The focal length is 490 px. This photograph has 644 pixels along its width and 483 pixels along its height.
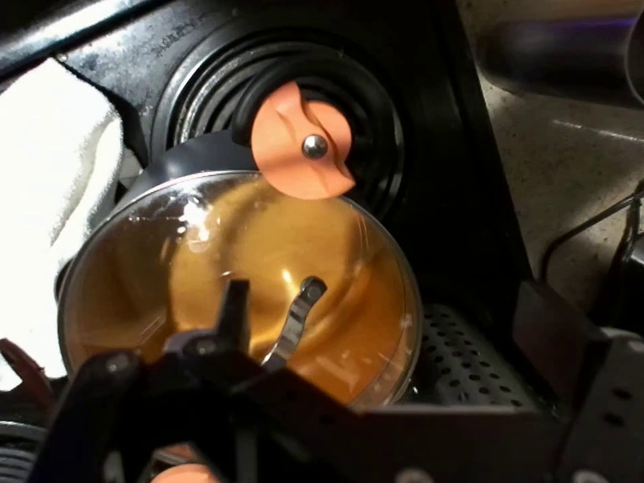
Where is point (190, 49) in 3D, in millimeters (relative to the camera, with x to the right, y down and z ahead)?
(-100, -146, 369)

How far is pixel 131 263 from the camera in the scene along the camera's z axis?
1.193ft

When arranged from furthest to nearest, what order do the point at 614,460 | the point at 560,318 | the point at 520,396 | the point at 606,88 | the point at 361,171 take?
the point at 361,171 > the point at 520,396 > the point at 606,88 > the point at 560,318 > the point at 614,460

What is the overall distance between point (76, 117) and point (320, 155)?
205 millimetres

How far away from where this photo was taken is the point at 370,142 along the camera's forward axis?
409 mm

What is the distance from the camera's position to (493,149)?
1.439 ft

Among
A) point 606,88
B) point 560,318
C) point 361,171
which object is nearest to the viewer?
point 560,318

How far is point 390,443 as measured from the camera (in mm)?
79

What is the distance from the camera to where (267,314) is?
0.414 m

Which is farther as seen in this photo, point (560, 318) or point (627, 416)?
point (560, 318)

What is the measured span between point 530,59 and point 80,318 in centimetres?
37.8

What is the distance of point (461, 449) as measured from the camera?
8.8 centimetres

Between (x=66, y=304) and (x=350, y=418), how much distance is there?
26.5 cm

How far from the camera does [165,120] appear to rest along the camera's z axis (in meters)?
0.380

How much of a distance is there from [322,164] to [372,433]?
0.180 m

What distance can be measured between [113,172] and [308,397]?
321 mm

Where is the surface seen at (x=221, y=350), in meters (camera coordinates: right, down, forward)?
(-0.023, 0.025, 0.113)

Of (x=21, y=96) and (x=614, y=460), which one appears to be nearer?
(x=614, y=460)

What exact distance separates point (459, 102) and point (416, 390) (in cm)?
23.9

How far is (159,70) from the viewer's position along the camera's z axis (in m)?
0.371

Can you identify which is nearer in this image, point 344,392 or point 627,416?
point 627,416

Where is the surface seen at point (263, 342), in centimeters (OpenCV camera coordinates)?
(-5.0, 8.6, 41.7)

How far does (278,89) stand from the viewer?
249 mm
